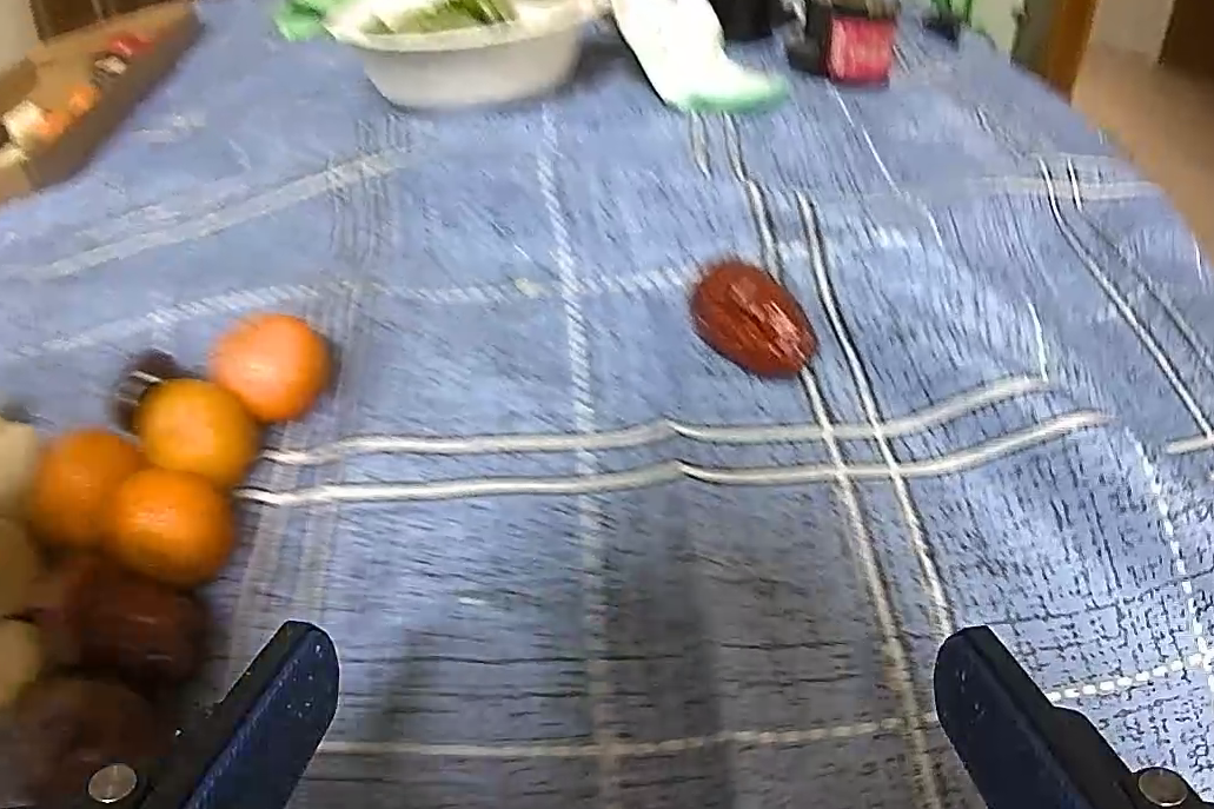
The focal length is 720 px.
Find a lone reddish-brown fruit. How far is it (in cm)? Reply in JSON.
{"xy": [754, 320], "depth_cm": 20.6}
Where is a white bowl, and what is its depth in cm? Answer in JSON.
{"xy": [471, 61], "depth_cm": 30.8}
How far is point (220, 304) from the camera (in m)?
0.233
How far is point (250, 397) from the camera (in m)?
0.185
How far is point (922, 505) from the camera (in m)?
0.183
